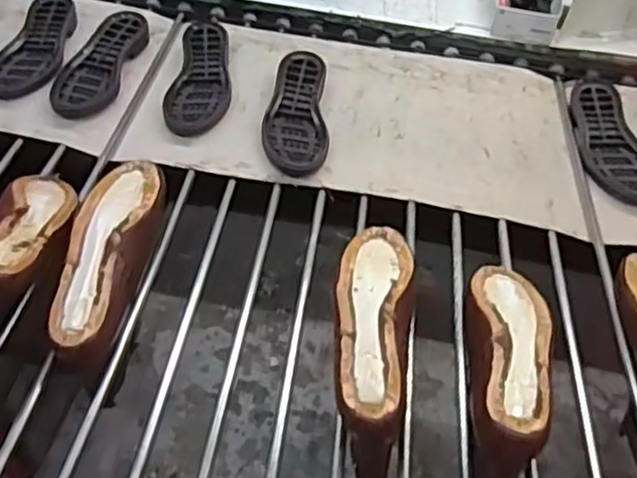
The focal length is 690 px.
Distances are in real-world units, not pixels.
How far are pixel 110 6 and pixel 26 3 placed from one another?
148mm

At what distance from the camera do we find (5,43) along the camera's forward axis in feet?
3.38

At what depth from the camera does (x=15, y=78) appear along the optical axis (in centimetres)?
97.8

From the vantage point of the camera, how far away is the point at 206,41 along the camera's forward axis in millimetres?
1048

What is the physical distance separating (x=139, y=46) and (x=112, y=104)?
128 mm

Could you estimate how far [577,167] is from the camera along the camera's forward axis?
958 mm

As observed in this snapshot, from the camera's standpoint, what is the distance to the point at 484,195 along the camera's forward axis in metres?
0.90

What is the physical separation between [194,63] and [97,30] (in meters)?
0.18

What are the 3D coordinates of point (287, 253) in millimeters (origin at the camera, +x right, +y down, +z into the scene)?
(-45, 13, 979)

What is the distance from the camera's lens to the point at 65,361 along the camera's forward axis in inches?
28.28

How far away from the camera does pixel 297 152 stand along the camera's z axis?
2.983ft

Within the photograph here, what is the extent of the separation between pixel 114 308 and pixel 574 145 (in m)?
0.67

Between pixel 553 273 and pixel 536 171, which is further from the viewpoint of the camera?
pixel 536 171

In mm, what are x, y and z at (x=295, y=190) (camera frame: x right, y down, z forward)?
(-30, -68, 878)

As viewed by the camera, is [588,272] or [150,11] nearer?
[588,272]

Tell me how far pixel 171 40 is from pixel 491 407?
77.9cm

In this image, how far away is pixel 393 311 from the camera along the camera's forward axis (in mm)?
690

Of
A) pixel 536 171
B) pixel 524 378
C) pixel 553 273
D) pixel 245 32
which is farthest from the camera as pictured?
pixel 245 32

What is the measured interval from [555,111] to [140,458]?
755 mm

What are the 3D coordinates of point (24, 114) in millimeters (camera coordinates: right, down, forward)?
(-412, -178, 941)

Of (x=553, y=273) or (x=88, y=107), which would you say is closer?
(x=553, y=273)

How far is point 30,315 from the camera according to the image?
2.445 feet

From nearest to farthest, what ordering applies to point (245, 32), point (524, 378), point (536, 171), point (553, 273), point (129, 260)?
point (524, 378) < point (129, 260) < point (553, 273) < point (536, 171) < point (245, 32)
